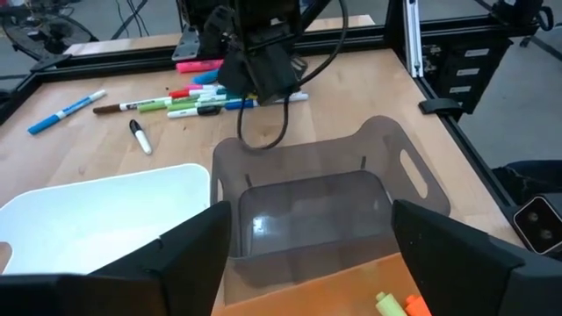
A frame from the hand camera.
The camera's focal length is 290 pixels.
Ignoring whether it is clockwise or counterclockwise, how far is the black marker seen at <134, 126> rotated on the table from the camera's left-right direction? Approx. 52°
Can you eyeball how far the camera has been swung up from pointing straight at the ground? Approx. 43°
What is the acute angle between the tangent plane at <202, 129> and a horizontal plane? Approx. 0°
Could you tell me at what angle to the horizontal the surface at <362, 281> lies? Approx. 85°
